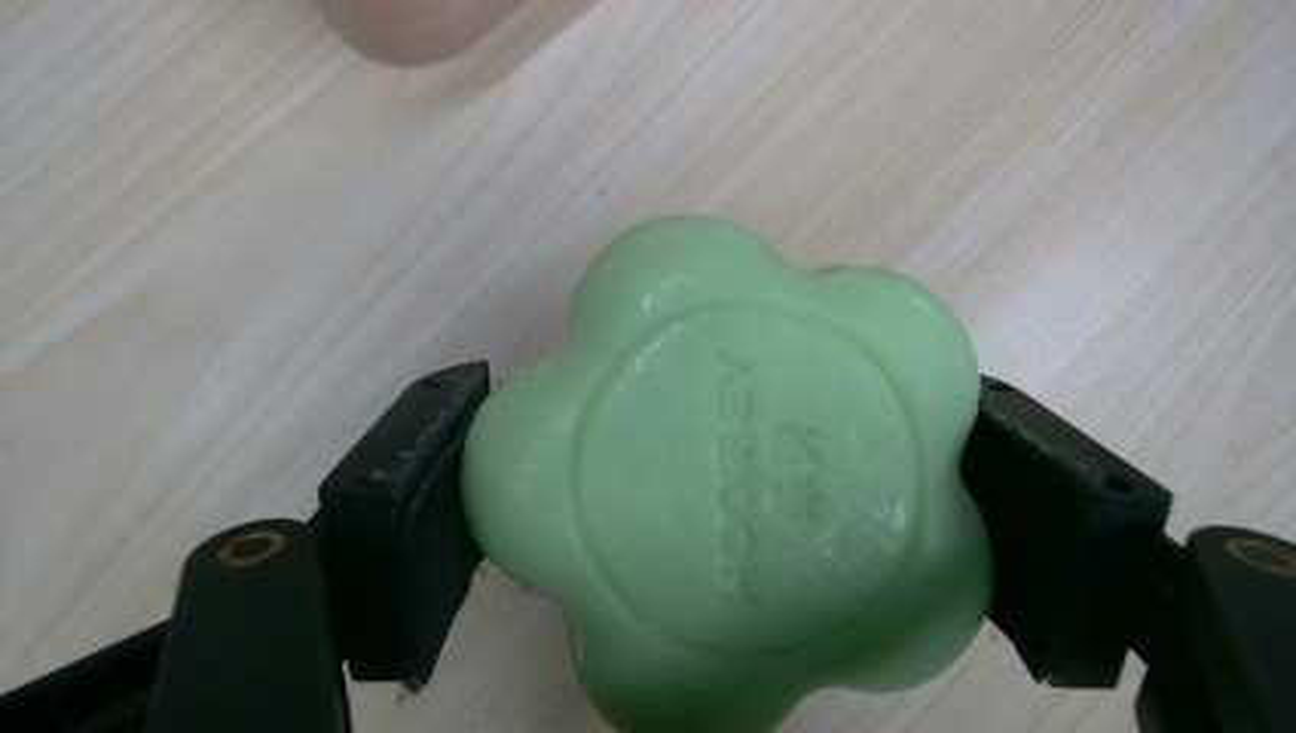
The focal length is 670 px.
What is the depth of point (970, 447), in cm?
8.5
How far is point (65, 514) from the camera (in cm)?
13.5
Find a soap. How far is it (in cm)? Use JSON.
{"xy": [713, 490], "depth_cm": 7.1}
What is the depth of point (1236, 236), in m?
0.145
